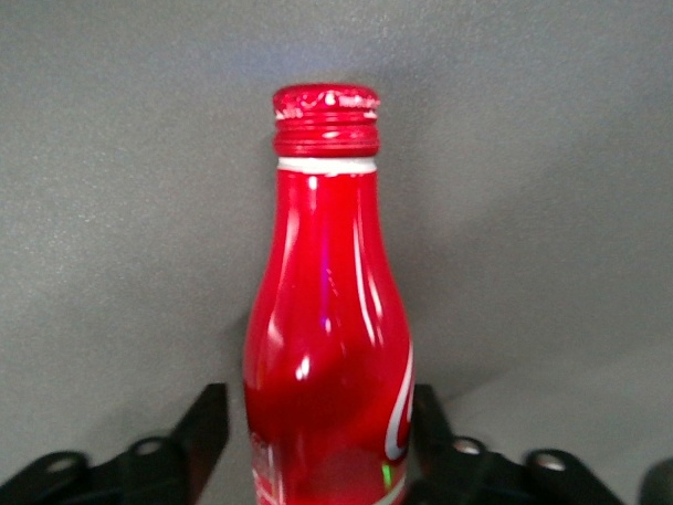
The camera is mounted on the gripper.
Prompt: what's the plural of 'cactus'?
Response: cacti or cactuses

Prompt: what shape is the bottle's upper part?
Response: a tapered neck that widens downwards

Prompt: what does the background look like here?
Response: it's a plain grey surface with a slightly speckled texture.

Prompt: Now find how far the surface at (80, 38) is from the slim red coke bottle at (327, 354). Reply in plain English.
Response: Looks like 120 mm.

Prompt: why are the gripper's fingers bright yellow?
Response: they're not yellow, they're black

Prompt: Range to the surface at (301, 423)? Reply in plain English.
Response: About 116 mm from the camera.

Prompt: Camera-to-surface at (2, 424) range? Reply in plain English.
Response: 158 mm from the camera.

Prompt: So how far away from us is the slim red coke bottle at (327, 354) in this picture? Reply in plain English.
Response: It's roughly 114 mm from the lens.

